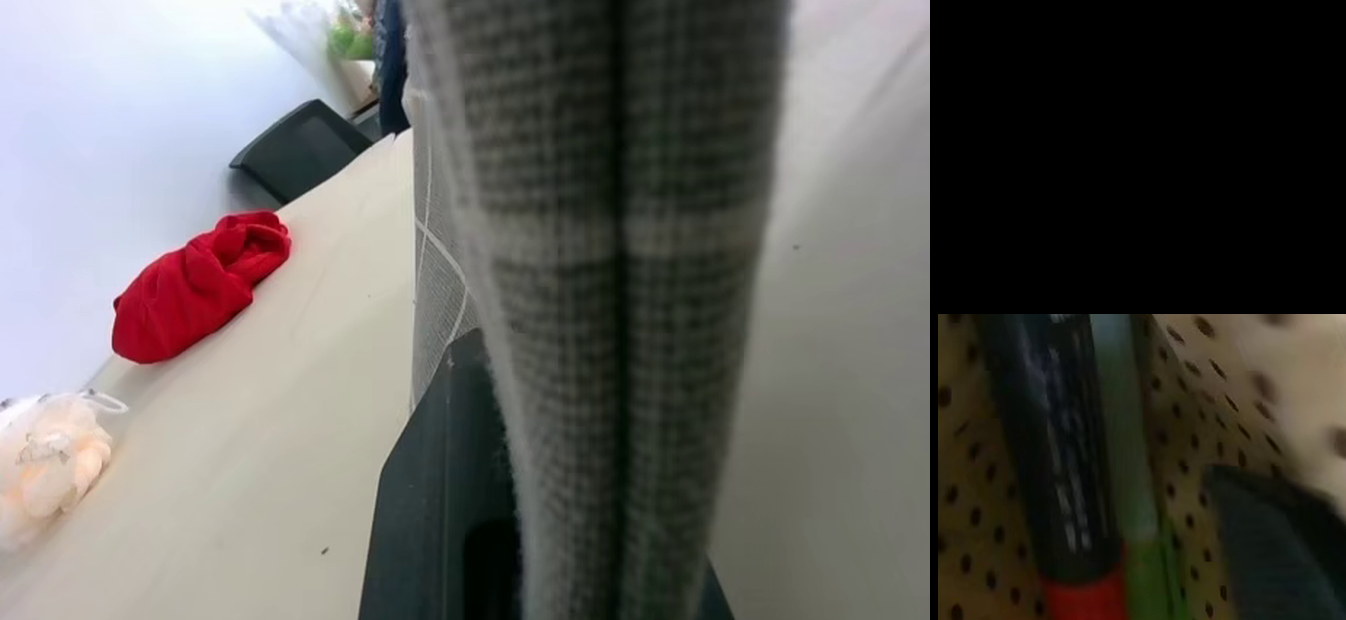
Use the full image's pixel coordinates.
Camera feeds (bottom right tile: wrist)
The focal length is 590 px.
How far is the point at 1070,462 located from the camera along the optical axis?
0.344ft

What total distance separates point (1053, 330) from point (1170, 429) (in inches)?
1.71

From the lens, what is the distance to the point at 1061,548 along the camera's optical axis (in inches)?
4.47

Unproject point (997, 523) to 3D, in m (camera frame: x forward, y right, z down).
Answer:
(0.119, -0.030, 0.012)

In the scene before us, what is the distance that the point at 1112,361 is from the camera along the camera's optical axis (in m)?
0.114

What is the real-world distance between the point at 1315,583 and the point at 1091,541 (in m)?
0.053

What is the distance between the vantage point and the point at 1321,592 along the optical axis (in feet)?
0.229

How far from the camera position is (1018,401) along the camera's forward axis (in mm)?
97

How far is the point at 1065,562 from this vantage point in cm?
11.5

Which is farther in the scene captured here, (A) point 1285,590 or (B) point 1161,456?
(B) point 1161,456

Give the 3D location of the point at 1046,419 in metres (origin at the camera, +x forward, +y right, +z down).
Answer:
(0.099, -0.016, -0.008)

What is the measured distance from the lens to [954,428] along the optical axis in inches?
3.93

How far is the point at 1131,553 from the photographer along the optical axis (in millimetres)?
132

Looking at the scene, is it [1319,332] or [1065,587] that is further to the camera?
[1065,587]

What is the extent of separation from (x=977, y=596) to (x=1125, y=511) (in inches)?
1.42

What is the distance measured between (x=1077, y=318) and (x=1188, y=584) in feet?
0.246
